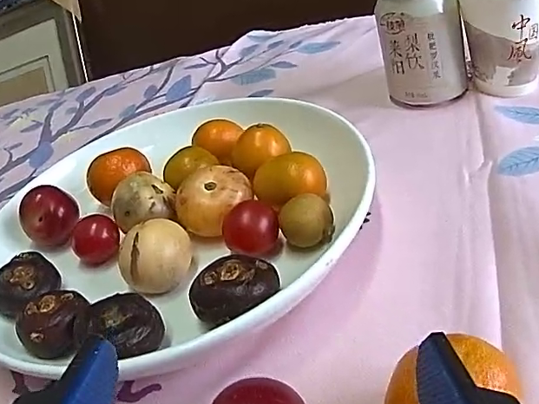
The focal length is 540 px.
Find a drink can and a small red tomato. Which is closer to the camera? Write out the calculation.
Drink can: pixel (417, 11), depth ≈ 35.0 cm
Small red tomato: pixel (253, 226), depth ≈ 27.1 cm
Depths: 27.1 < 35.0
Answer: small red tomato
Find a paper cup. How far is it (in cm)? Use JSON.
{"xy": [499, 3], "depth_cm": 32.2}
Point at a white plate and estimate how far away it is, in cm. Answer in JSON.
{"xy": [311, 128], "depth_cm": 34.5}
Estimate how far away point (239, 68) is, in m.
0.545
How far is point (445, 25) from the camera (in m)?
0.354
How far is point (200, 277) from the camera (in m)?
0.244
